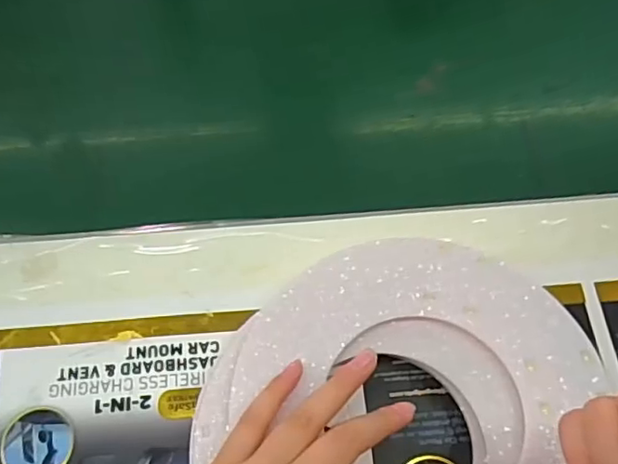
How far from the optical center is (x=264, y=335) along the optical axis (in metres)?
0.320

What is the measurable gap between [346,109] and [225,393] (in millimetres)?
360

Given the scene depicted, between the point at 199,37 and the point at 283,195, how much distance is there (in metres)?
0.166

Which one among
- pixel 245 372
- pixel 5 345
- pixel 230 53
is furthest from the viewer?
pixel 230 53

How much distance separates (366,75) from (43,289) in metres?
0.363

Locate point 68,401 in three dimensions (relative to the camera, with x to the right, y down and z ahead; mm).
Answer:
(-142, 100, 339)

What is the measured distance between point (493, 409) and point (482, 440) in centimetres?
1.7

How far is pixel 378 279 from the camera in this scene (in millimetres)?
336

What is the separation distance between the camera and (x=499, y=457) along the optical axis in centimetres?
30.1

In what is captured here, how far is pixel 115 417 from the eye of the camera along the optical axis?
1.096 feet

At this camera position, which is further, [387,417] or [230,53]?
[230,53]

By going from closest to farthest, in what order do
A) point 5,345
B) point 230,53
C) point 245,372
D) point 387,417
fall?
point 387,417
point 245,372
point 5,345
point 230,53

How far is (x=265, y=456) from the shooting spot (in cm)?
26.4

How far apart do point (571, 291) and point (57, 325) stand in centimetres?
32.0

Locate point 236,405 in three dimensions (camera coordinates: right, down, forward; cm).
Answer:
(-3.8, 9.1, 30.2)

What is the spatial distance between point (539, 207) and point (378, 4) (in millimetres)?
266

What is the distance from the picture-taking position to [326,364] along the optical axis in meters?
0.313

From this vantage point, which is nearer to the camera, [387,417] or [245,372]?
[387,417]

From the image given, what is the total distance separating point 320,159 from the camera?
0.601m

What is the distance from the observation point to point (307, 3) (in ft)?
1.812

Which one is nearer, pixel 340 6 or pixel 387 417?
pixel 387 417

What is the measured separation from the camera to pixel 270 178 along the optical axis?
1.932 ft

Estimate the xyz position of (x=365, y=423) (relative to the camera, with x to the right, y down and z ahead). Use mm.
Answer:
(26, 89, 271)
